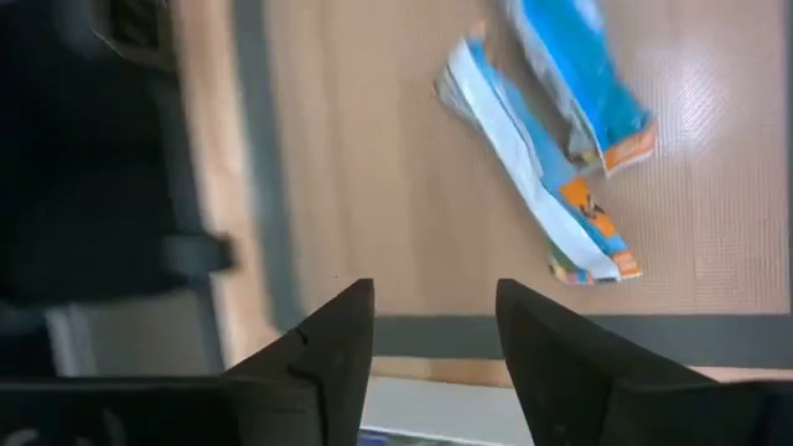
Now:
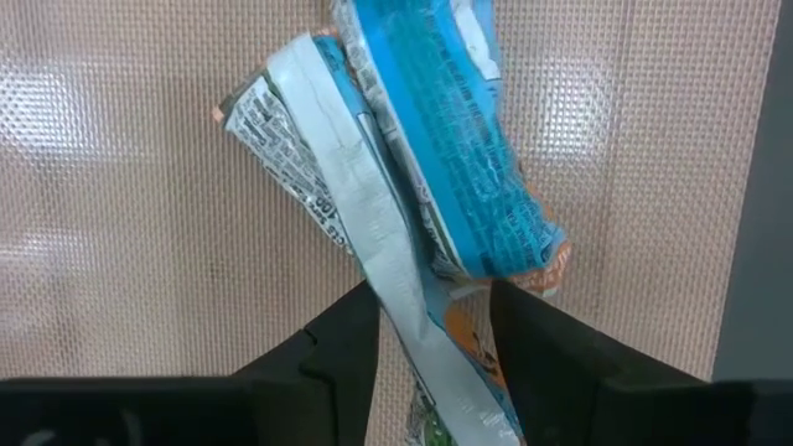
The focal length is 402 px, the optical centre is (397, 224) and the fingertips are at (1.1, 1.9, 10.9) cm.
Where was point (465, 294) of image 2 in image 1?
[591, 169]
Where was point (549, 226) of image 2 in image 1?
[644, 107]
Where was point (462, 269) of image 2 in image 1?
[595, 141]
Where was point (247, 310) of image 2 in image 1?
[451, 202]
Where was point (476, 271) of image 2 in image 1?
[603, 141]
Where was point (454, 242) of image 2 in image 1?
[590, 121]
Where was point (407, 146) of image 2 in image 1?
[556, 70]
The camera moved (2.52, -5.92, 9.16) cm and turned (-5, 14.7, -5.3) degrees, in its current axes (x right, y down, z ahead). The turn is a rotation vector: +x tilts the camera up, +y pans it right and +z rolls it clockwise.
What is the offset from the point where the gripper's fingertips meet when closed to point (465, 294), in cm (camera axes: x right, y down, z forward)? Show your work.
Same point in image 1: (591, 169)
Lens distortion: small
Without the rotation = (591, 169) rotated by (5, -14.7, 5.3) degrees = (483, 151)
Shift in y = 151 - 294 = -143 px
Pixels from centre = 151 - 224 = -73 px
Depth = (focal length * move down - pixels from centre * move ahead) / shift = (402 * (-5.92) - (-73) * 9.16) / (-143) = (-2379.84 - (-668.68)) / (-143) = -1711.16 / (-143) = 12.0 cm
Right of the camera = (x - centre x) * depth / focal length = (465 - 397) * 12.0 / 402 = 2.0 cm
Down from the camera = (y - centre y) * depth / focal length = (294 - 224) * 12.0 / 402 = 2.1 cm
Offset = (right, down, depth) - fingertips = (2.0, 2.1, 12.0) - (1.1, 1.9, 10.9) = (0.9, 0.2, 1.1) cm
If I closed now, would that point be between the fingertips? maybe
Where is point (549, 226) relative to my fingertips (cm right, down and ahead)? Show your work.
Same point in image 1: (644, 107)
Lens distortion: small
Without the rotation = (644, 107) rotated by (5, -14.7, 5.3) degrees = (533, 101)
Shift in y = 101 - 226 = -125 px
Pixels from centre = 101 - 224 = -123 px
Depth = (focal length * move down - pixels from centre * move ahead) / shift = (402 * (-5.92) - (-123) * 9.16) / (-125) = (-2379.84 - (-1126.68)) / (-125) = -1253.16 / (-125) = 10.0 cm
Right of the camera = (x - centre x) * depth / focal length = (549 - 397) * 10.0 / 402 = 3.8 cm
Down from the camera = (y - centre y) * depth / focal length = (226 - 224) * 10.0 / 402 = 0.0 cm
Offset = (right, down, depth) - fingertips = (3.8, 0.0, 10.0) - (1.1, 1.9, 10.9) = (2.7, -1.9, -0.9) cm
If I closed now, would that point be between the fingertips? no
